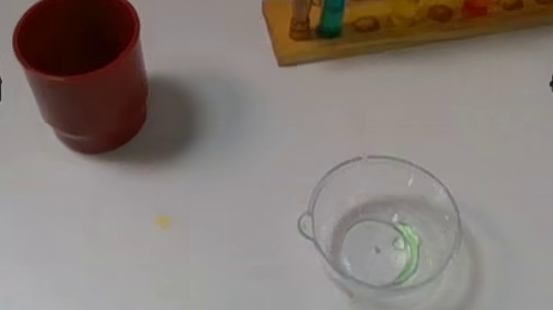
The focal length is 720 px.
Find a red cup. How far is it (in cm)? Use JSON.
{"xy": [79, 28], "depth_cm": 50.2}
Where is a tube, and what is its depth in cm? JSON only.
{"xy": [332, 22], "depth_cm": 53.7}
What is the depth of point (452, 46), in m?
0.55
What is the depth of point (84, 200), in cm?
47.9
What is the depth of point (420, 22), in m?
0.55
